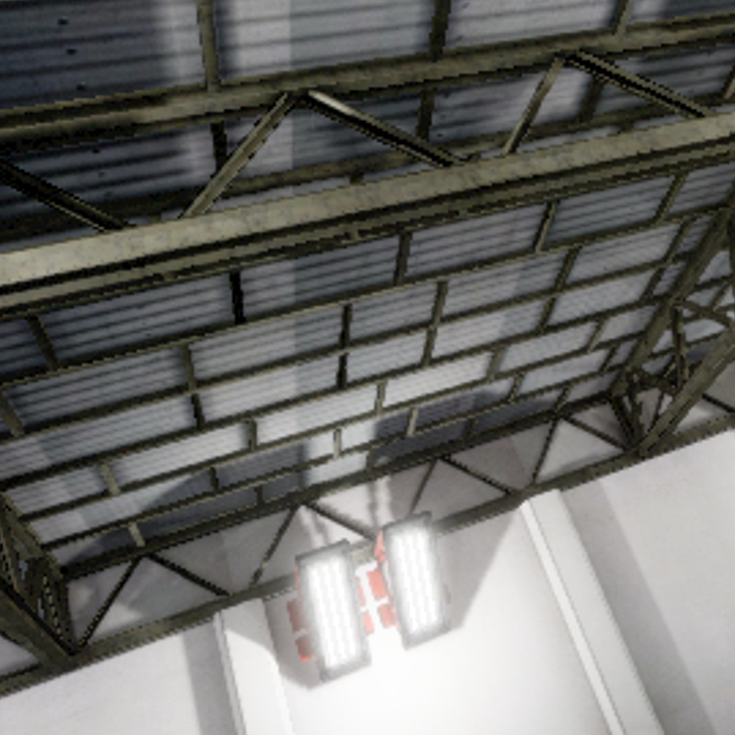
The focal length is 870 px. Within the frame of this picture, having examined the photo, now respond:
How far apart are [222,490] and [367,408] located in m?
2.01

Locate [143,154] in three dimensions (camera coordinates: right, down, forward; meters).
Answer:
(-1.39, -1.39, 5.81)

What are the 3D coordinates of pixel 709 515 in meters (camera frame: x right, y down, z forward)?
(4.88, 2.09, 12.28)

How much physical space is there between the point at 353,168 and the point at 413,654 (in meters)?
7.04

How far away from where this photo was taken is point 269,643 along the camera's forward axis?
37.1 feet

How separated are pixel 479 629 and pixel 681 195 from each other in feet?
20.0

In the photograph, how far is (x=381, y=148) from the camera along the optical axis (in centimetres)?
641

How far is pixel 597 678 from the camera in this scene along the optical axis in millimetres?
11157

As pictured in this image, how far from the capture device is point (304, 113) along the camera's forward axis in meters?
5.85

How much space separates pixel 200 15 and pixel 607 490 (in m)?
9.48

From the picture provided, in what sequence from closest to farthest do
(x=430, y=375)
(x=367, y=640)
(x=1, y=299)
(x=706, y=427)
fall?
(x=1, y=299), (x=430, y=375), (x=367, y=640), (x=706, y=427)

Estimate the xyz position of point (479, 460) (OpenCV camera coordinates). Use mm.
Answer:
(1646, 1248, 12594)

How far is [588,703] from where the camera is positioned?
1122cm

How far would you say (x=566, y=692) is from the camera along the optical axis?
1127 cm

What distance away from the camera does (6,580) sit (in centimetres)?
952

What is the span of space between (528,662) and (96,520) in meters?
5.35

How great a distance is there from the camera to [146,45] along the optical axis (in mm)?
5008

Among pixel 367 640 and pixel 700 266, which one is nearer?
pixel 700 266

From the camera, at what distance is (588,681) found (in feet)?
37.1

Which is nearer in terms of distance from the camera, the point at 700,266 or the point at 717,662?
the point at 700,266

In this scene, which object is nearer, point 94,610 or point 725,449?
point 94,610

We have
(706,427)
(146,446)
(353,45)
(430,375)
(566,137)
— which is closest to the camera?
(353,45)

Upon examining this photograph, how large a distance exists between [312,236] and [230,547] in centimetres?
762
